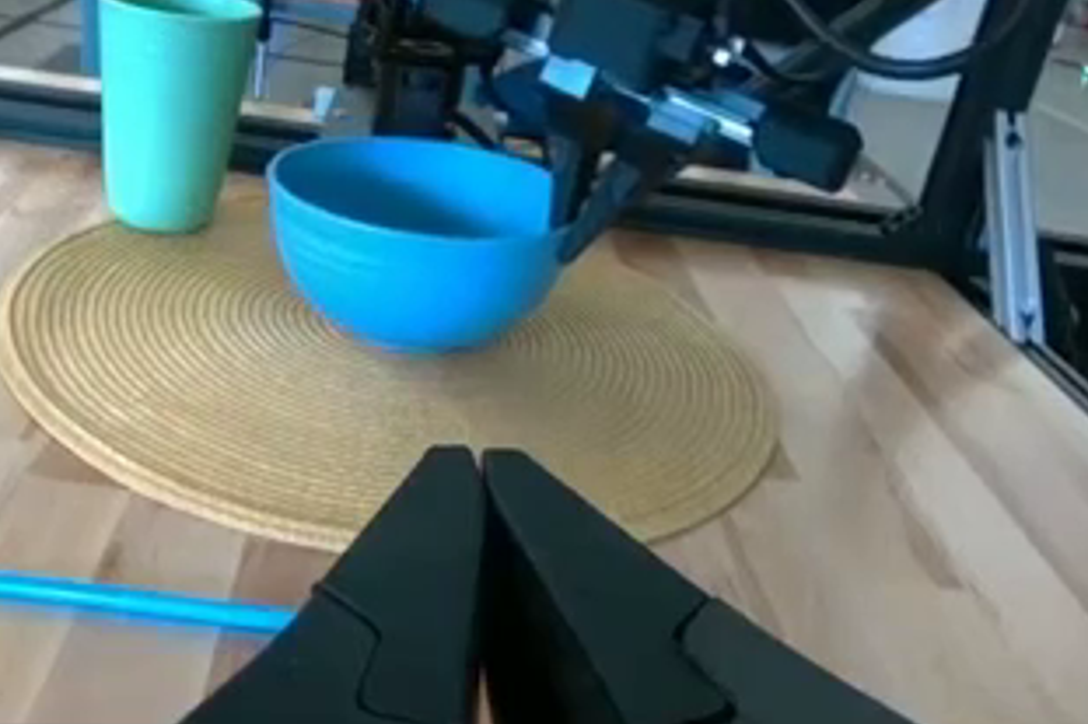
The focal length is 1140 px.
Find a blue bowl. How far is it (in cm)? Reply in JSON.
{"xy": [418, 239], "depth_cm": 48.7}
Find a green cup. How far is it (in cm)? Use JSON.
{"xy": [176, 26], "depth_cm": 57.8}
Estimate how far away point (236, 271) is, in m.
0.61
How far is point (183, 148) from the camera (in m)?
0.61
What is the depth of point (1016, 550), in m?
0.45
